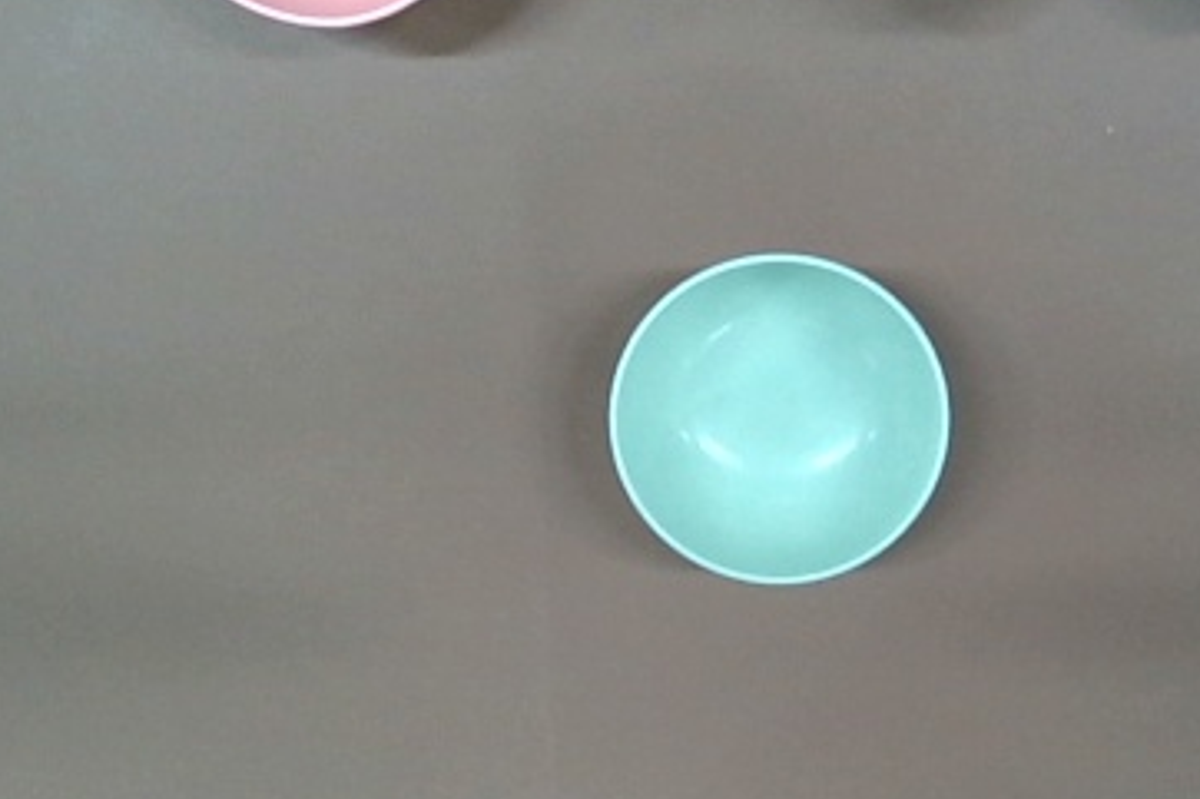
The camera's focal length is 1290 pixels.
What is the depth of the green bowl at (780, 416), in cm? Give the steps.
Real size ≈ 13.7 cm
Edge pixels: (611, 419), (949, 419)
Size in pixels = 949 - 611 = 338 px
Distance = focal length · real size / size in pixels = 1290 · 13.7 / 338 = 52.3 cm
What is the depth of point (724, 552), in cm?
53.9
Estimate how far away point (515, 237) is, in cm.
54.8
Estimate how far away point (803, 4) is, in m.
0.521
